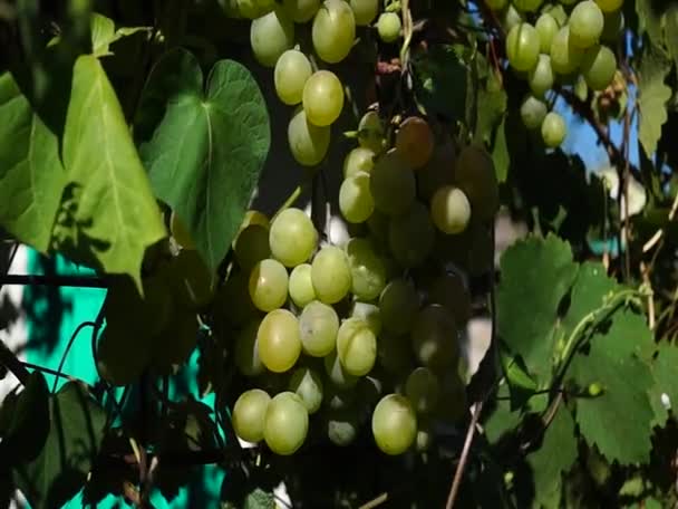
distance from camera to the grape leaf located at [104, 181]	48.0 centimeters
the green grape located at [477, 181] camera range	62.1 centimeters
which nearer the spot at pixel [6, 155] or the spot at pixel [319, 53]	the spot at pixel [6, 155]
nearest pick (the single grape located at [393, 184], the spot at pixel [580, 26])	the single grape located at [393, 184]
